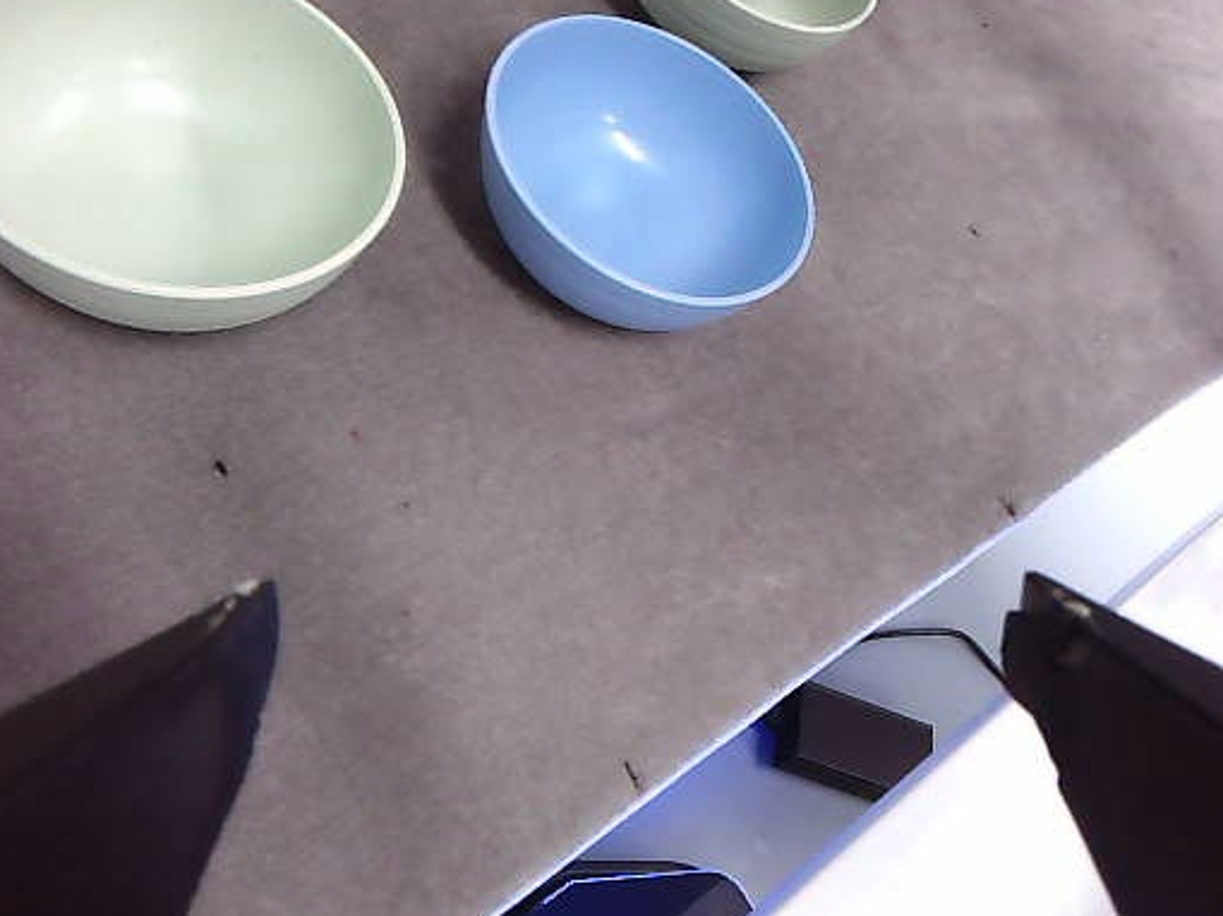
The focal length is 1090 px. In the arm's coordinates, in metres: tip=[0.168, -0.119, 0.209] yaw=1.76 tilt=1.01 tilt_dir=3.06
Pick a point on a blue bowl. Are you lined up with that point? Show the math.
Blue bowl: at (648, 190)
Going straight down, the gripper lands at: (344, 901)
Gap right in the picture ≈ 0.088 m
Gap up in the picture ≈ 0.290 m
Picture right, in the arm's axes = (cos(yaw), sin(yaw)) = (cos(1.76), sin(1.76)) = (-0.188, 0.982)
Picture up, in the arm's axes = (-sin(yaw), cos(yaw)) = (-0.982, -0.188)
Move = gap right * picture right + gap up * picture up = 0.088 * (-0.188, 0.982) + 0.290 * (-0.982, -0.188) = (-0.301, 0.032) m
Target = tip + move = (0.168, -0.119) + (-0.301, 0.032) = (-0.133, -0.087) m
Distance to move = sqrt((-0.301)^2 + 0.032^2) = 0.303 m
Lined up (within 0.02 m)? 0.303 >= 0.02, so no
